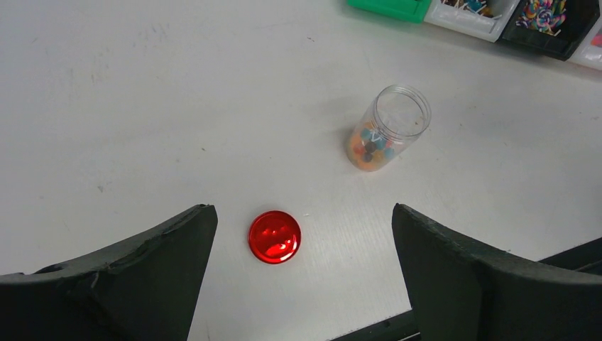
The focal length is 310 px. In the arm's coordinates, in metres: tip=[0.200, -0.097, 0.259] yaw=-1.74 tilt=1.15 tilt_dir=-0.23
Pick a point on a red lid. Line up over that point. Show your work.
Red lid: at (275, 232)
Where the gripper would land: (278, 240)
Error right in the picture ≈ -0.005 m
Error up in the picture ≈ 0.009 m
Picture right, in the arm's axes = (cos(yaw), sin(yaw)) = (cos(-1.74), sin(-1.74)) = (-0.168, -0.986)
Picture up, in the arm's axes = (-sin(yaw), cos(yaw)) = (0.986, -0.168)
Move = error right · picture right + error up · picture up = -0.005 · (-0.168, -0.986) + 0.009 · (0.986, -0.168) = (0.010, 0.003) m
Target = tip + move = (0.200, -0.097) + (0.010, 0.003) = (0.210, -0.094) m
Distance to move = √(0.010² + 0.003²) = 0.010 m
Already lined up (within 0.02 m)? 0.010 < 0.02, so yes
